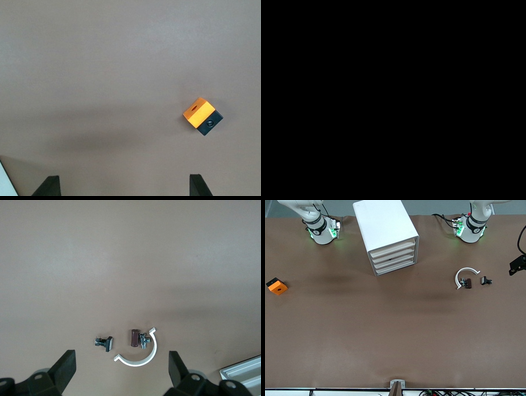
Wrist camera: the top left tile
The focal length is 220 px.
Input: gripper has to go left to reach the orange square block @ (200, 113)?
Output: no
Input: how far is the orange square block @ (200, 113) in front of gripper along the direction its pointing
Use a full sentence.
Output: Projected onto the approach axis, the distance from the fingertips to the orange square block @ (200, 113) comes to 40.9 centimeters.
